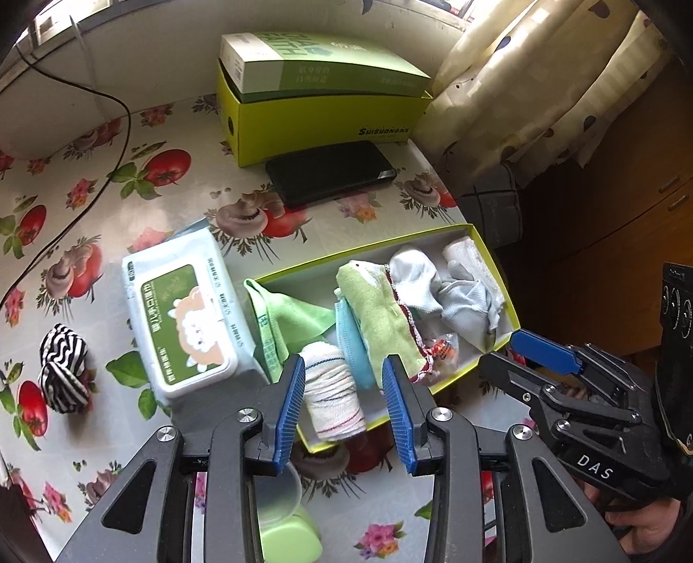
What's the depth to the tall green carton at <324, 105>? 27.0 centimetres
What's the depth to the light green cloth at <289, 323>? 21.4 centimetres
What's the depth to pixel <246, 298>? 24.3 centimetres
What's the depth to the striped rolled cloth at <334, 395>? 19.9 centimetres
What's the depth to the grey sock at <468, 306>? 26.6 centimetres
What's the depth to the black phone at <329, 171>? 32.5 centimetres
